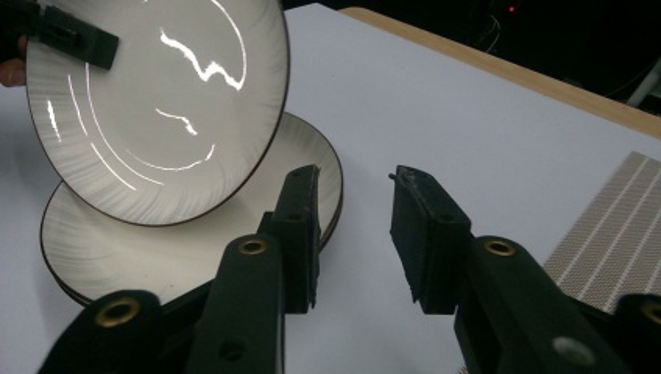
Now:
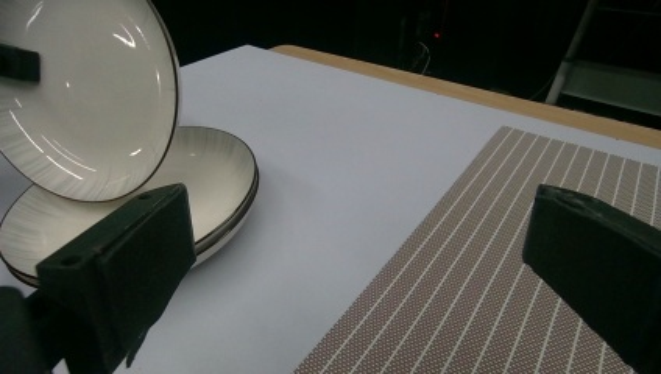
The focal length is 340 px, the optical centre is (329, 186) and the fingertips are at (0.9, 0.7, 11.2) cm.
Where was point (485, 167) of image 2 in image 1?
[616, 207]
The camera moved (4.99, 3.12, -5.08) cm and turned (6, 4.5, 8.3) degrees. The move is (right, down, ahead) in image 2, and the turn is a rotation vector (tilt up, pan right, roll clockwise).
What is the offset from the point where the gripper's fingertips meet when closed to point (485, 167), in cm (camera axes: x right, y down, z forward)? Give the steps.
Match in image 1: (616, 207)
Lens distortion: small
Corrected for the turn = (616, 207) rotated by (-6, -4.5, -8.3) degrees = (577, 203)
Parallax in x = 577 − 485 = 92 px
Pixels from centre = 577 − 329 = 248 px
Depth = (focal length × move right − pixels from centre × move ahead) / parallax = (340 × 4.99 − 248 × (-5.08)) / 92 = (1696.6 − (-1259.84)) / 92 = 2956.44 / 92 = 32.1 cm
Right of the camera = (x − centre x) × depth / focal length = (485 − 329) × 32.1 / 340 = 14.7 cm
Down from the camera = (y − centre y) × depth / focal length = (167 − 186) × 32.1 / 340 = -1.8 cm
From the fingertips = (right, down, depth) − fingertips = (14.7, -1.8, 32.1) − (0.9, 0.7, 11.2) = (13.8, -2.5, 20.9) cm
Between the fingers? no
